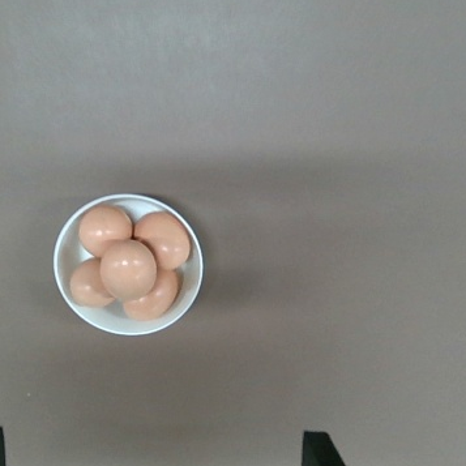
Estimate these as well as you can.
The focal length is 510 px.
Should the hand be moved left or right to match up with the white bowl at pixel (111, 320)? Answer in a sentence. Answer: To center on the white bowl at pixel (111, 320), the arm must translate left.
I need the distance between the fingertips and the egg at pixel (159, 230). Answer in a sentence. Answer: The gap from the gripper tips to the egg at pixel (159, 230) is around 246 mm.
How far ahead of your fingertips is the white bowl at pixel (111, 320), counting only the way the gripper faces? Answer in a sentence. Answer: Along the gripper's pointing direction, the white bowl at pixel (111, 320) lies ahead of the fingertips by 262 mm.
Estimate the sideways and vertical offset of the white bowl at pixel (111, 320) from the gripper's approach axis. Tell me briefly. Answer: Shift 54 mm left and 23 mm down.
